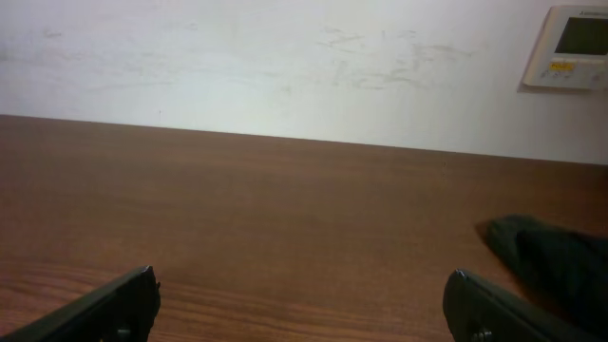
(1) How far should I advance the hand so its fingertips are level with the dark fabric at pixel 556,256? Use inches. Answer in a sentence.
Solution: The along-axis distance from the fingertips to the dark fabric at pixel 556,256 works out to 6.8 inches.
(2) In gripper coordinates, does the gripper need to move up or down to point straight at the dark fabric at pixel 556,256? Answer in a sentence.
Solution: In the gripper frame, the vertical direction toward the dark fabric at pixel 556,256 is down.
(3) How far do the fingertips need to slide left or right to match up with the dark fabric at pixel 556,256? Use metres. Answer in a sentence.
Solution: The TCP must translate sideways to align with the dark fabric at pixel 556,256, by 0.256 metres to the right.
